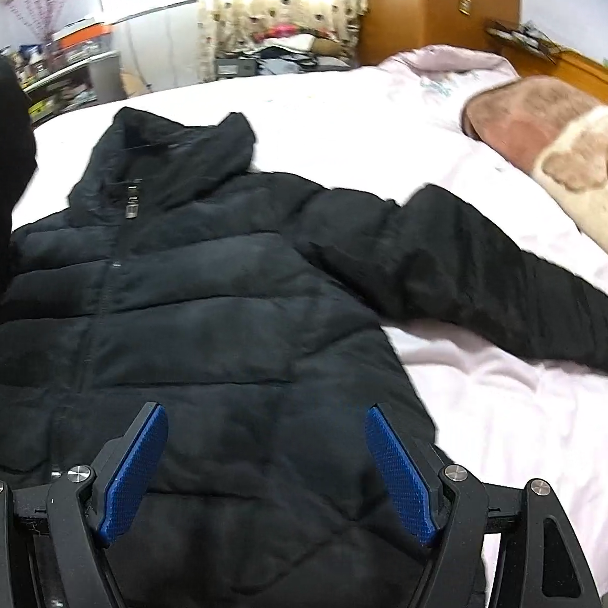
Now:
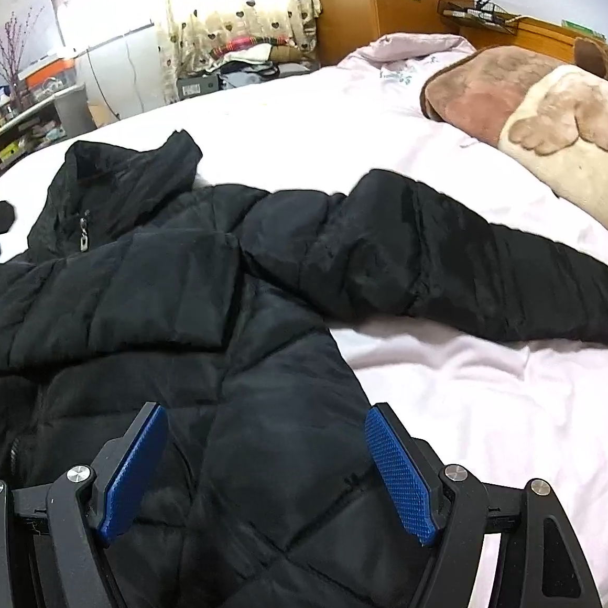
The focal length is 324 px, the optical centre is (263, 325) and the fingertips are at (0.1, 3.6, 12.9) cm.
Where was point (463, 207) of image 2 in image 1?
[501, 232]
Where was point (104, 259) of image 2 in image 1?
[163, 231]
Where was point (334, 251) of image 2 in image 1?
[395, 256]
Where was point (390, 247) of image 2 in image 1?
[443, 260]
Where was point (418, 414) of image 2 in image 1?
[450, 412]
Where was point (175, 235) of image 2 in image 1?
[240, 217]
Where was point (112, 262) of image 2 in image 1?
[173, 235]
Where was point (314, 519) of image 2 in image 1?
[369, 500]
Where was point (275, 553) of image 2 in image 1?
[347, 524]
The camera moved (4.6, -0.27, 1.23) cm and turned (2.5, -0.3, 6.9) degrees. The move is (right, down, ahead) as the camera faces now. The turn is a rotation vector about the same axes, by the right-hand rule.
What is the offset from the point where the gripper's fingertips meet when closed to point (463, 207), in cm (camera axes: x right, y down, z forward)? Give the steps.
In image 1: (501, 232)
Lens distortion: too large to triangulate
Depth ≈ 24.2 cm
Right of the camera ≈ 18.4 cm
Down from the camera ≈ -10.9 cm
From the fingertips = (right, down, depth) - fingertips = (18.4, -10.9, 24.2) - (0.1, 3.6, 12.9) = (18.3, -14.5, 11.3) cm
Between the fingers? no
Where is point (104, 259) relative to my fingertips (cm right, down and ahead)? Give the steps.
In image 1: (163, 231)
Lens distortion: too large to triangulate
Depth ≈ 26.0 cm
Right of the camera ≈ -14.3 cm
Down from the camera ≈ -5.9 cm
From the fingertips = (right, down, depth) - fingertips = (-14.3, -5.9, 26.0) - (0.1, 3.6, 12.9) = (-14.4, -9.5, 13.1) cm
Between the fingers? no
